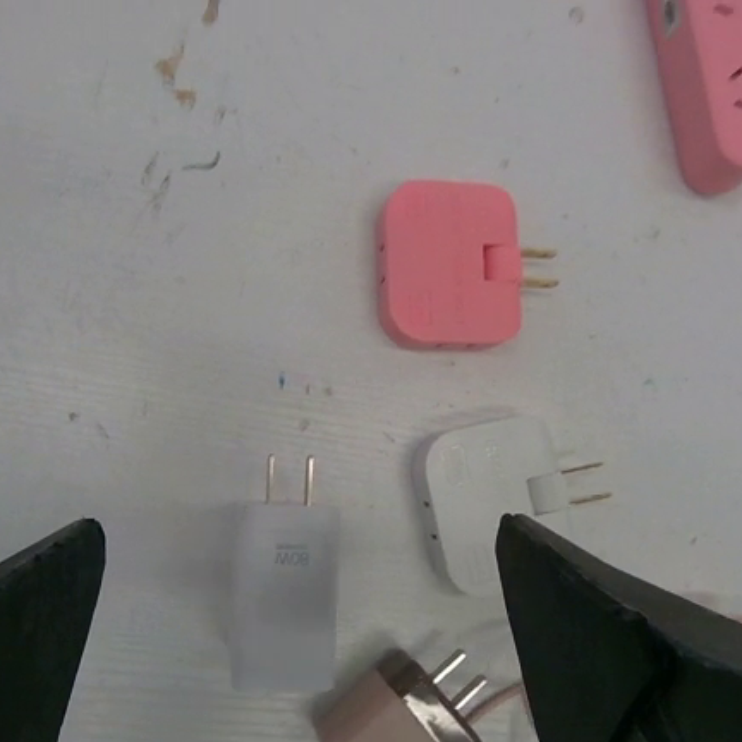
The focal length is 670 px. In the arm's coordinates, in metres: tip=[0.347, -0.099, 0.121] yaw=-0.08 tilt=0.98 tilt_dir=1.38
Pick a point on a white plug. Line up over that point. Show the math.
White plug: pixel (287, 541)
Spot straight below the gripper: (280, 522)
Gap right in the picture ≈ 0.002 m
Gap up in the picture ≈ -0.006 m
Picture right, in the arm's axes = (cos(yaw), sin(yaw)) = (cos(-0.08), sin(-0.08)) = (0.997, -0.080)
Picture up, in the arm's axes = (-sin(yaw), cos(yaw)) = (0.080, 0.997)
Move = gap right × picture right + gap up × picture up = 0.002 × (0.997, -0.080) + (-0.006) × (0.080, 0.997) = (0.002, -0.006) m
New position = tip + move = (0.347, -0.099) + (0.002, -0.006) = (0.349, -0.105) m
Distance to move = √(0.002² + (-0.006)²) = 0.006 m
Lined up to begin with (within 0.02 m)? 0.006 < 0.02, so yes
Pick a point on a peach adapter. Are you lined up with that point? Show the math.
Peach adapter: pixel (452, 279)
Spot straight below the gripper: (280, 522)
Gap right in the picture ≈ 0.068 m
Gap up in the picture ≈ 0.092 m
Picture right, in the arm's axes = (cos(yaw), sin(yaw)) = (cos(-0.08), sin(-0.08)) = (0.997, -0.080)
Picture up, in the arm's axes = (-sin(yaw), cos(yaw)) = (0.080, 0.997)
Move = gap right × picture right + gap up × picture up = 0.068 × (0.997, -0.080) + 0.092 × (0.080, 0.997) = (0.075, 0.086) m
New position = tip + move = (0.347, -0.099) + (0.075, 0.086) = (0.422, -0.013) m
Distance to move = √(0.075² + 0.086²) = 0.114 m
Lined up (within 0.02 m)? 0.114 ≥ 0.02, so no
